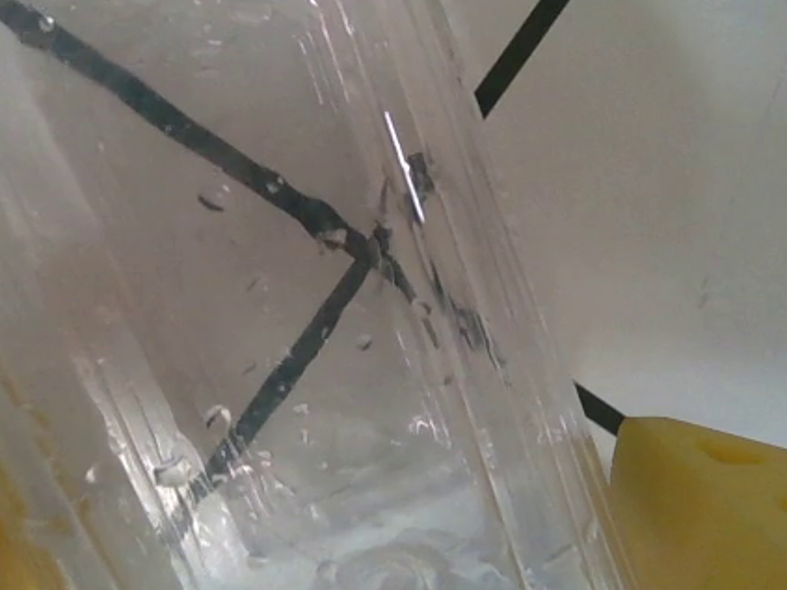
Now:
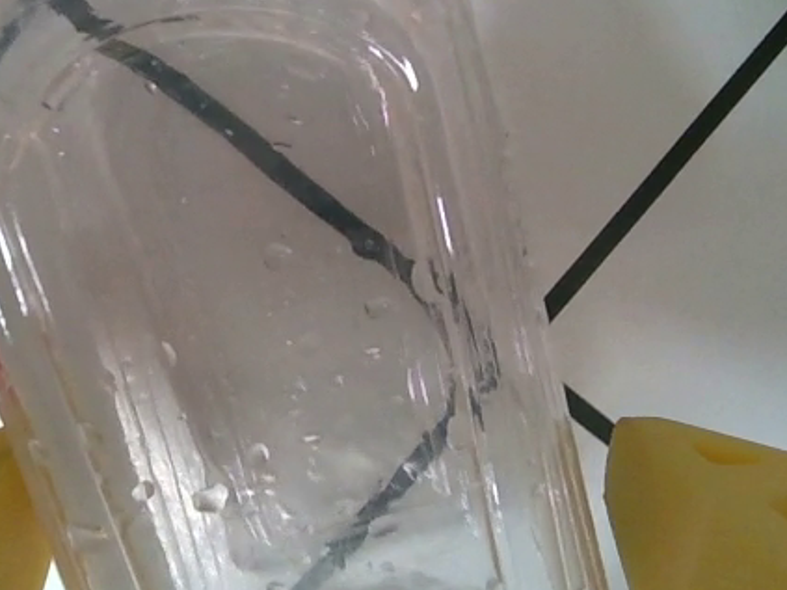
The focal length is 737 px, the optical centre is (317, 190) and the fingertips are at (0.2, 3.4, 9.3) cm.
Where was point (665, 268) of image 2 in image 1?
[528, 159]
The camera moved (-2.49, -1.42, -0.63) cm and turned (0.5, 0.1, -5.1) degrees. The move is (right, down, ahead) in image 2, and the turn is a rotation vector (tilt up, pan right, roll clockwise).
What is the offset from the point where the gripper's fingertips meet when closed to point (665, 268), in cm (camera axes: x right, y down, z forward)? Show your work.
In image 1: (528, 159)
Lens distortion: small
Corrected for the turn = (528, 159) rotated by (-0.5, -0.1, 5.1) degrees = (528, 184)
Disparity in x = 528 - 665 = -137 px
Pixels from centre = 528 - 317 = 211 px
Depth = (focal length * move right - pixels from centre * move ahead) / disparity = (737 * (-2.49) - 211 * (-0.63)) / (-137) = (-1835.13 - (-132.93)) / (-137) = -1702.2 / (-137) = 12.4 cm
Right of the camera = (x - centre x) * depth / focal length = (665 - 317) * 12.4 / 737 = 5.9 cm
Down from the camera = (y - centre y) * depth / focal length = (268 - 190) * 12.4 / 737 = 1.3 cm
Offset = (right, down, depth) - fingertips = (5.9, 1.3, 12.4) - (0.2, 3.4, 9.3) = (5.7, -2.1, 3.1) cm
Between the fingers? no
